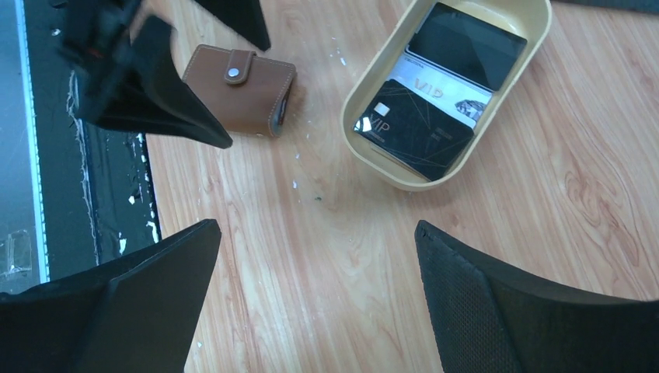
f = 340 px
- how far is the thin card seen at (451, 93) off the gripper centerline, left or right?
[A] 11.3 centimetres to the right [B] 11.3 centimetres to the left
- [A] 11.3 centimetres to the right
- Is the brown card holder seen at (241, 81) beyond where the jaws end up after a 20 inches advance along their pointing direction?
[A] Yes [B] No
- [B] No
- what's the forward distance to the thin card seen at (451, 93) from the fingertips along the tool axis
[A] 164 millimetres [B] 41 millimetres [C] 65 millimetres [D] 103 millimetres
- [A] 164 millimetres
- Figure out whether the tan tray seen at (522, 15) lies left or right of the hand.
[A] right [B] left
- [A] right
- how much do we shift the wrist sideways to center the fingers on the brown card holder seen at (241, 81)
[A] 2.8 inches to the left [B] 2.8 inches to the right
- [A] 2.8 inches to the left
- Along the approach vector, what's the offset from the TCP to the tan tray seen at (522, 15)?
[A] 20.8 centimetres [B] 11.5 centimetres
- [A] 20.8 centimetres
